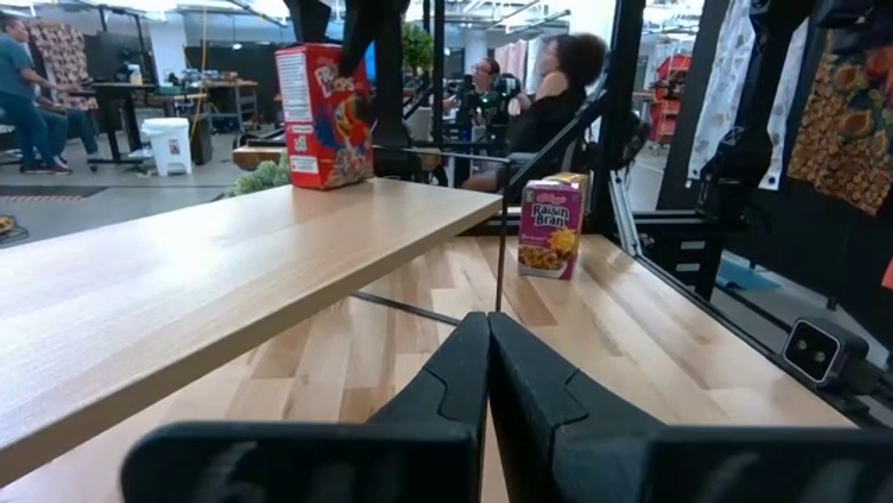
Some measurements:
Prompt: Tell me the sideways distance I'd have to cover to line up with the box at pixel (x=327, y=130).
A) left: 5 inches B) right: 5 inches
Response: A)

Prompt: Determine the vertical component, in the gripper camera image, of the box at pixel (x=327, y=130)'s offset from the gripper's pointing line.
A) down: 1 inch B) up: 1 inch
Response: B)

Prompt: Along the approach axis only, how far from the fingertips to the box at pixel (x=327, y=130)?
A) 12 inches B) 25 inches
Response: A)

